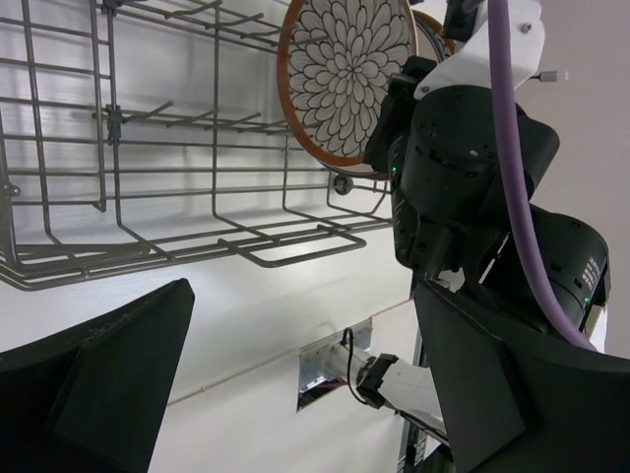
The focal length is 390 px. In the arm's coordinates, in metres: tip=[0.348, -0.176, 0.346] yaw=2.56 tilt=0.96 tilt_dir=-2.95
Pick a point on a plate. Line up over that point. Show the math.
Plate: pixel (340, 53)
Spot straight below the gripper: (70, 197)
Error right in the image ≈ 0.266 m
Error up in the image ≈ 0.145 m
Image right, in the arm's axes = (cos(yaw), sin(yaw)) = (cos(2.56), sin(2.56)) = (-0.836, 0.549)
Image up, in the arm's axes = (-sin(yaw), cos(yaw)) = (-0.549, -0.836)
Move = error right × image right + error up × image up = 0.266 × (-0.836, 0.549) + 0.145 × (-0.549, -0.836) = (-0.302, 0.025) m
Goal = tip + move = (0.348, -0.176) + (-0.302, 0.025) = (0.046, -0.151) m
Length of the move = √((-0.302)² + 0.025²) = 0.303 m
Lined up before moving (within 0.02 m)? 0.303 ≥ 0.02, so no
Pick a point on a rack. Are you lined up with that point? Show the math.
Rack: pixel (130, 142)
Spot straight below the gripper: (70, 197)
Error right in the image ≈ 0.059 m
Error up in the image ≈ 0.051 m
Image right, in the arm's axes = (cos(yaw), sin(yaw)) = (cos(2.56), sin(2.56)) = (-0.836, 0.549)
Image up, in the arm's axes = (-sin(yaw), cos(yaw)) = (-0.549, -0.836)
Move = error right × image right + error up × image up = 0.059 × (-0.836, 0.549) + 0.051 × (-0.549, -0.836) = (-0.077, -0.010) m
Goal = tip + move = (0.348, -0.176) + (-0.077, -0.010) = (0.271, -0.186) m
Length of the move = √((-0.077)² + (-0.010)²) = 0.078 m
Lined up (within 0.02 m)? 0.078 ≥ 0.02, so no
